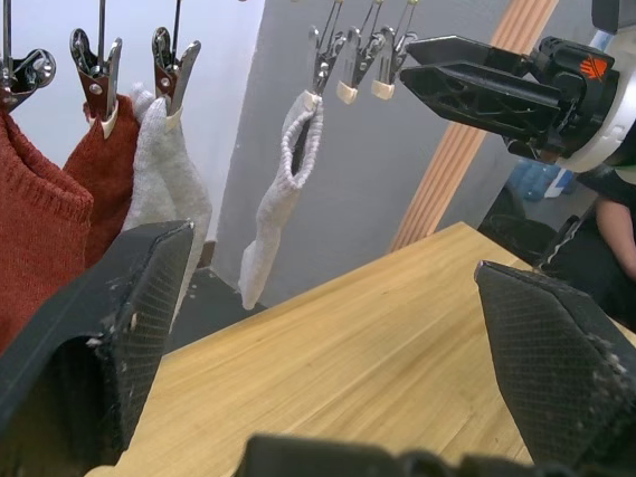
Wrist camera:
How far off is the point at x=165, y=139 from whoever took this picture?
roughly 24.2 cm
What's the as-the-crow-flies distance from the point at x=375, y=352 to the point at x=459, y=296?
roughly 15.7 cm
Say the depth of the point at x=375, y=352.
roughly 39.5 cm
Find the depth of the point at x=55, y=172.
roughly 19.9 cm
